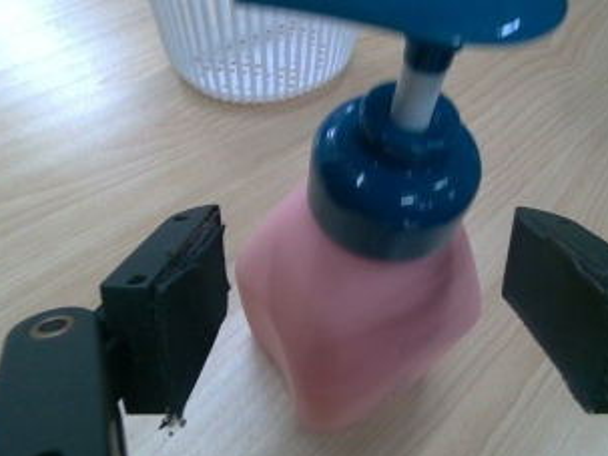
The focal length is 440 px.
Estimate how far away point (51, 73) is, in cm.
27.9
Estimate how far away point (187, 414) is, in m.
0.179
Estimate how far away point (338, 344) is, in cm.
11.1
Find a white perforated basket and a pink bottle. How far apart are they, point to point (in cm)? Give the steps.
White perforated basket: pixel (255, 55), depth ~ 24.4 cm
Pink bottle: pixel (358, 276), depth ~ 10.2 cm
Offset in the image plane ~ 12.4 cm
Depth offset = 24.4 - 10.2 = 14.2 cm
Straight-line distance = sqrt(offset in the image plane**2 + depth offset**2) = sqrt(12.4**2 + 14.2**2) = 18.9 cm
